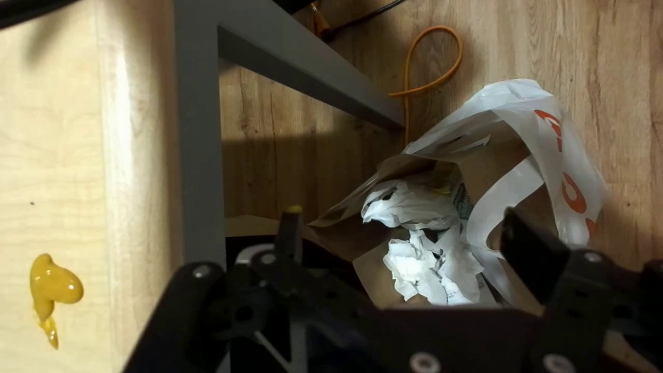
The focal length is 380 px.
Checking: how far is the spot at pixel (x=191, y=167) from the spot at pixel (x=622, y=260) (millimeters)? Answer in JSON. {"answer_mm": 874}
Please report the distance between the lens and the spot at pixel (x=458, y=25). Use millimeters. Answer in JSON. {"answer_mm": 874}
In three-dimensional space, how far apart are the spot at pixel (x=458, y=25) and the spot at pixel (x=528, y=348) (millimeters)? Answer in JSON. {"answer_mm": 923}
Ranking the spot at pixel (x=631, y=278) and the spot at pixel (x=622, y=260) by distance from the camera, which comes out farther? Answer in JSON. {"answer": "spot at pixel (x=622, y=260)"}
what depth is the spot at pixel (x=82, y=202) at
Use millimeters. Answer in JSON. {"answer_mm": 207}
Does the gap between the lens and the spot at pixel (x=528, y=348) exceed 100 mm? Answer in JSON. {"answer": false}
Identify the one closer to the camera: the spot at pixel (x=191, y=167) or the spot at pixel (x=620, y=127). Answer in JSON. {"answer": "spot at pixel (x=191, y=167)"}
